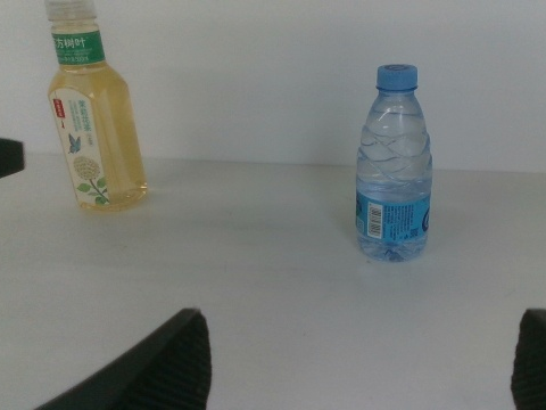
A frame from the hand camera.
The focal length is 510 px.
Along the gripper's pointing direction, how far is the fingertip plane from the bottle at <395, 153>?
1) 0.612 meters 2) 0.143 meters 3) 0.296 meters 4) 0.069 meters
3
